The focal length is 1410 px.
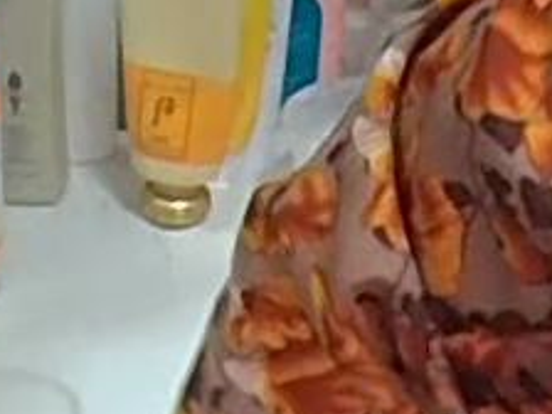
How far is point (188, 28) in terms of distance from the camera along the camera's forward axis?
0.73m

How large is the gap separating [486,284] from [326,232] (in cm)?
4.1

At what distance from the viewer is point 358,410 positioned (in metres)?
0.36

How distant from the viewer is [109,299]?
71.8 cm

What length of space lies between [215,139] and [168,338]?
0.12 metres

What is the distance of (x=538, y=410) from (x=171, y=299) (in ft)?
1.27

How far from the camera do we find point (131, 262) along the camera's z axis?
29.53 inches

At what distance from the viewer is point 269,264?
1.240ft

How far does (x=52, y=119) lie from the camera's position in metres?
0.77

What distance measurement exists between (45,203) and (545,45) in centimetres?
52.3

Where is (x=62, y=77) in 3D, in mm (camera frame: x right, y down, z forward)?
(-117, -71, 766)

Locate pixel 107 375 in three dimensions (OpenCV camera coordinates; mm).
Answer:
(-80, 80, 664)

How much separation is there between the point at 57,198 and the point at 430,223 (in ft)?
1.62

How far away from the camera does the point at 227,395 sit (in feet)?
1.22

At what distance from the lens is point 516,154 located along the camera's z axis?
30.2 cm

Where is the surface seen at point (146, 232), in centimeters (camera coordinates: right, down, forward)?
(-7.2, 1.4, 77.8)

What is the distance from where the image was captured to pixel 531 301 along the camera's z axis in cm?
32.7
